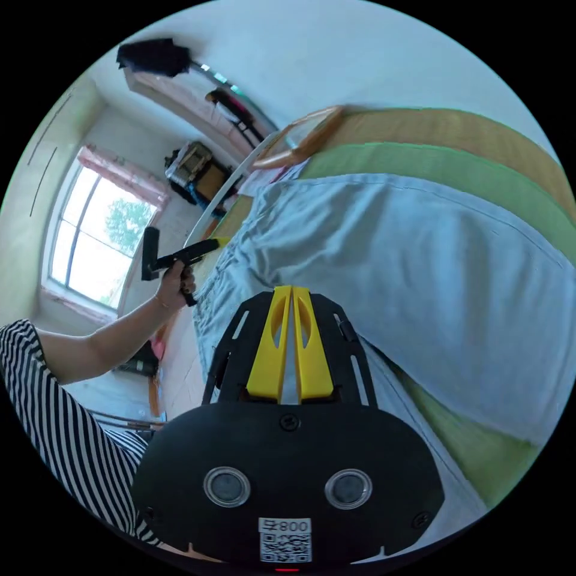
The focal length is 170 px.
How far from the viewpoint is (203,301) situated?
590mm

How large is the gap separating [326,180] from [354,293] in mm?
350

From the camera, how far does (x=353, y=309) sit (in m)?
0.25

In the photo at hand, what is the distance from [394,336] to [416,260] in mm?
117

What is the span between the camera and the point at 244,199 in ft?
2.48

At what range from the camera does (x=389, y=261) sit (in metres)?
0.24

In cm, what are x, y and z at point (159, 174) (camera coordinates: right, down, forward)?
(-242.1, -217.4, 207.8)

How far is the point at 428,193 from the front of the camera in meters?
0.22

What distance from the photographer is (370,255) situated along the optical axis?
0.863 feet

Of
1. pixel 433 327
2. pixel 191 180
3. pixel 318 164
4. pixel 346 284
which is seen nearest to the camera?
pixel 433 327

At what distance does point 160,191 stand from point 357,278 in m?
3.74

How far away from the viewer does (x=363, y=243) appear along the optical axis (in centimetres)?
27.9

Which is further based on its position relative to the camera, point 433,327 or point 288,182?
point 288,182

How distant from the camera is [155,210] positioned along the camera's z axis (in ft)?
7.97

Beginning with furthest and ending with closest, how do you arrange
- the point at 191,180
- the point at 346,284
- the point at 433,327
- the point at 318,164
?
the point at 191,180, the point at 318,164, the point at 346,284, the point at 433,327

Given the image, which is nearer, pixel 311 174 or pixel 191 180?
pixel 311 174

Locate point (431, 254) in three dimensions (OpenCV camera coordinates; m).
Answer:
(0.208, -0.057, 0.196)

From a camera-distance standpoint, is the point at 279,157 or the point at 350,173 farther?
the point at 279,157

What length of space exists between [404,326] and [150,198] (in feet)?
12.85

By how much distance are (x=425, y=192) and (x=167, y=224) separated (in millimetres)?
3792

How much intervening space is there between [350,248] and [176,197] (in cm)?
359.5

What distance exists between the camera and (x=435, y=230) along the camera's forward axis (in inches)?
7.80

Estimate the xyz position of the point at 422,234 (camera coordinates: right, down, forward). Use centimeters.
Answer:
(20.8, -9.2, 21.1)
